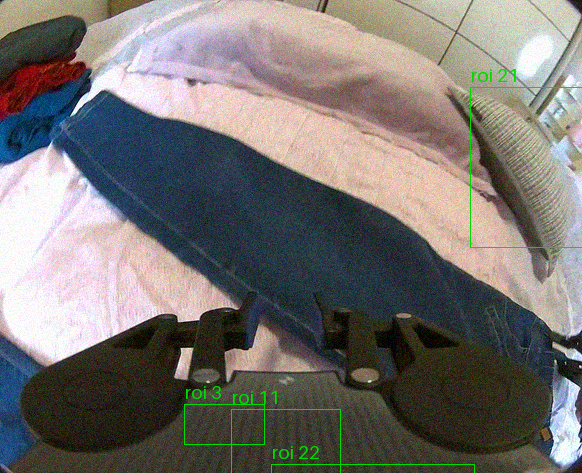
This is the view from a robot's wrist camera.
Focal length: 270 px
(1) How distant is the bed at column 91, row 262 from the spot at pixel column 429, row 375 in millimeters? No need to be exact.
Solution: 262mm
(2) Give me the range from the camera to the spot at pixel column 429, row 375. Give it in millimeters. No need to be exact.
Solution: 57mm
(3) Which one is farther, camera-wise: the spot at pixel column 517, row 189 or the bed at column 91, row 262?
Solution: the spot at pixel column 517, row 189
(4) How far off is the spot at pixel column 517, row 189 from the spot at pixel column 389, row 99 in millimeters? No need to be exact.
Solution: 276mm
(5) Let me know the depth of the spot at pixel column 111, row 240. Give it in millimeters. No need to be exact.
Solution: 219mm
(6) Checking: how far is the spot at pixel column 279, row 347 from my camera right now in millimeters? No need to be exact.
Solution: 209mm
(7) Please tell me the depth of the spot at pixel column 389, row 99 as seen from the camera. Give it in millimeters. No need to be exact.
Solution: 370mm
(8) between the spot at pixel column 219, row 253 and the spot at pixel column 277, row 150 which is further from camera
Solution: the spot at pixel column 277, row 150
